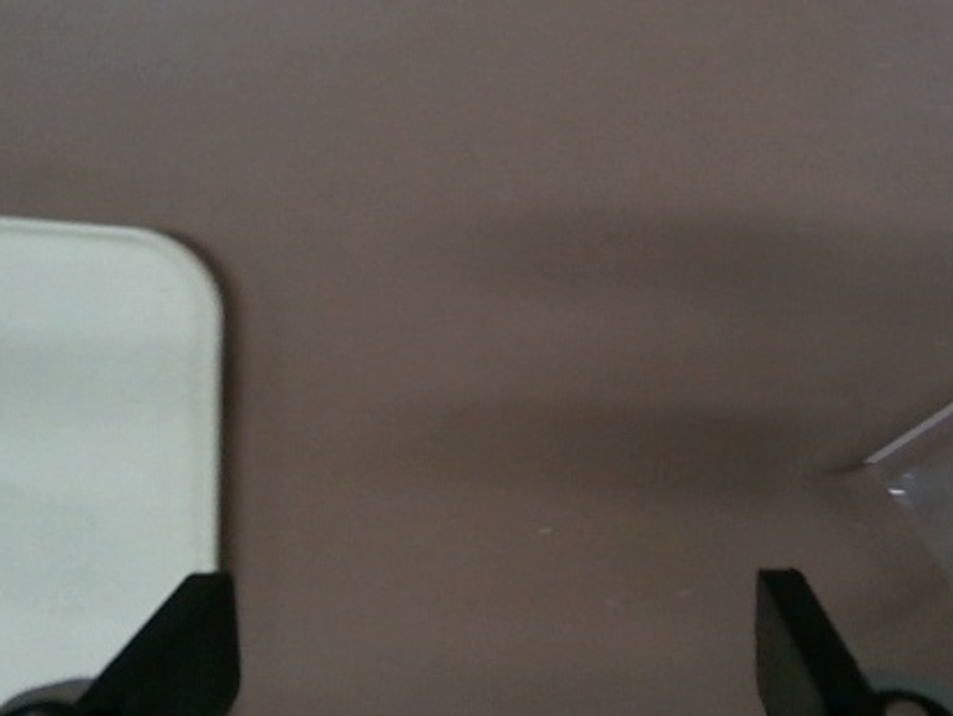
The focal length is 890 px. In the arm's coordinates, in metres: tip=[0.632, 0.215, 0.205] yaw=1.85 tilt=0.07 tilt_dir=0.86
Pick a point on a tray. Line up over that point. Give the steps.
Tray: at (17, 410)
Going straight down, the gripper lands at: (513, 306)
Error right in the picture ≈ -0.204 m
Error up in the picture ≈ -0.037 m
Picture right, in the arm's axes = (cos(yaw), sin(yaw)) = (cos(1.85), sin(1.85)) = (-0.276, 0.961)
Picture up, in the arm's axes = (-sin(yaw), cos(yaw)) = (-0.961, -0.276)
Move = error right × picture right + error up × picture up = -0.204 × (-0.276, 0.961) + (-0.037) × (-0.961, -0.276) = (0.092, -0.186) m
New position = tip + move = (0.632, 0.215) + (0.092, -0.186) = (0.724, 0.029) m
Length of the move = √(0.092² + (-0.186)²) = 0.208 m
Lined up to begin with (within 0.02 m)? 0.208 ≥ 0.02, so no
